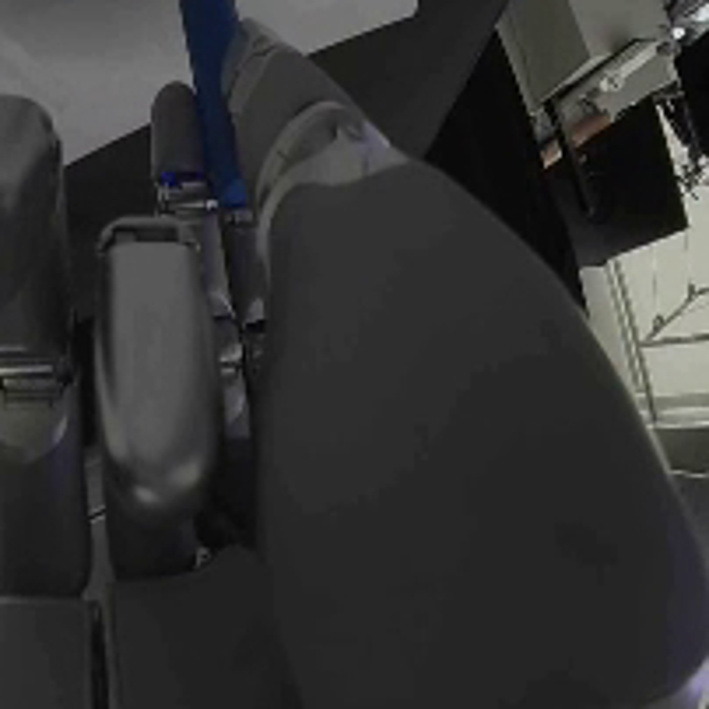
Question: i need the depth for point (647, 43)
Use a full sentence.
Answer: From the viewpoint of this photo, point (647, 43) is 120 cm away.

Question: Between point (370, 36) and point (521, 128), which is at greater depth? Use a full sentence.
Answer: In terms of distance to the camera, between point (370, 36) and point (521, 128) the larger belongs to point (521, 128).

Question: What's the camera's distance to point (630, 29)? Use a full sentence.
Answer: In camera coordinates, point (630, 29) has a depth of 116 cm.

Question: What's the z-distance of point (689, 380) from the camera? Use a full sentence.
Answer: In this image, the depth of point (689, 380) is roughly 322 cm.

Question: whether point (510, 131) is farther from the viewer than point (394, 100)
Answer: Yes

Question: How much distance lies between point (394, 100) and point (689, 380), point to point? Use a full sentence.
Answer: Measured in 3D, the distance from point (394, 100) to point (689, 380) is 390 cm.

